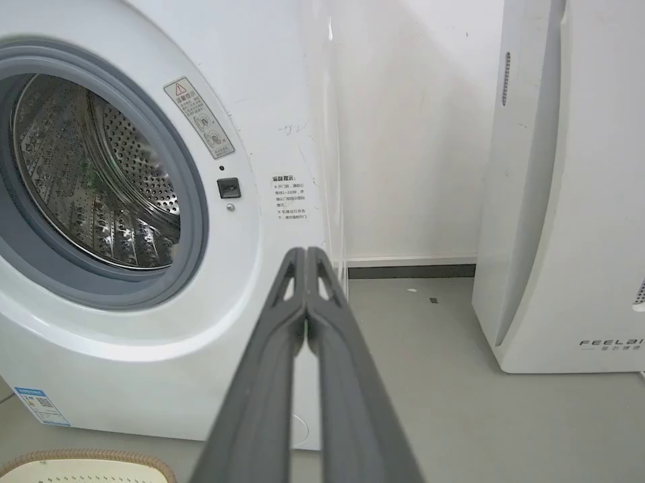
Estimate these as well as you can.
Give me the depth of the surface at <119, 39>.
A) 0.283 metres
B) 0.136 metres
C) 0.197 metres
A) 0.283 metres
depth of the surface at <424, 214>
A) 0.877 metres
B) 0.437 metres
A) 0.877 metres
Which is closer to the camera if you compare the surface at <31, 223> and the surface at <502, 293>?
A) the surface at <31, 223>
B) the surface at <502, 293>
A) the surface at <31, 223>
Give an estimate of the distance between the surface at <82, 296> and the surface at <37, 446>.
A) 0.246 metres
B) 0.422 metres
B) 0.422 metres
